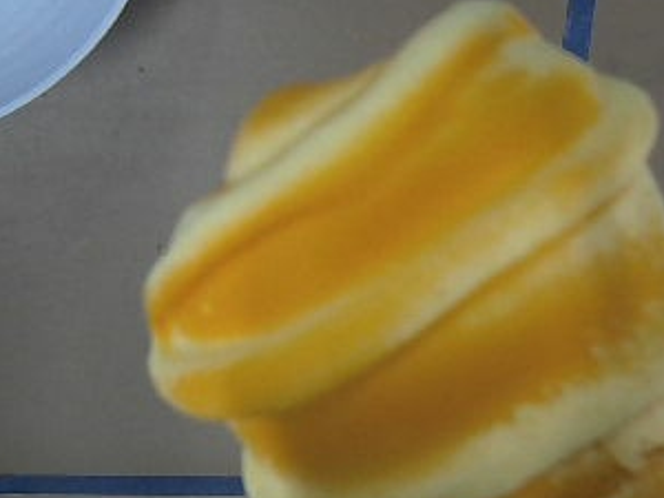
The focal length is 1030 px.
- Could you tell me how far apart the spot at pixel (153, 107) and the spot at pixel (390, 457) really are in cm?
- 30.4 centimeters
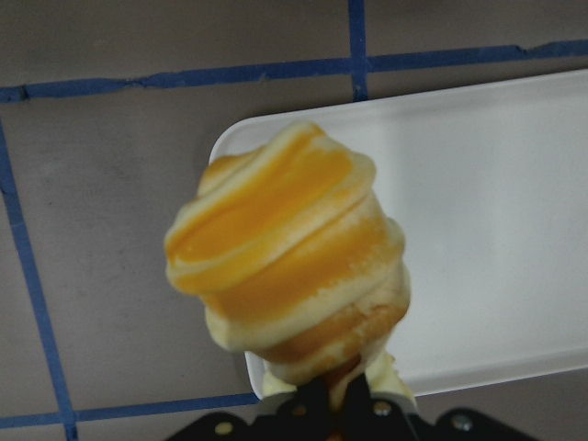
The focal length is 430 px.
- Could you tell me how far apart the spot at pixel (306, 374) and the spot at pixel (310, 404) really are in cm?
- 1.6 centimeters
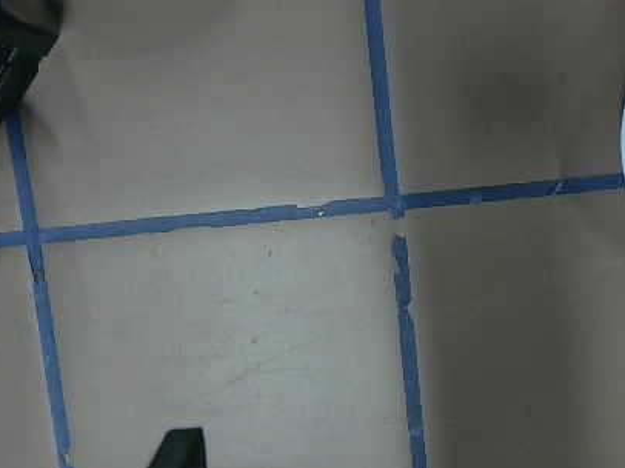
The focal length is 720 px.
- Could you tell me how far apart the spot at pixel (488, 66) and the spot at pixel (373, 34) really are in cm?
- 7.5 centimeters
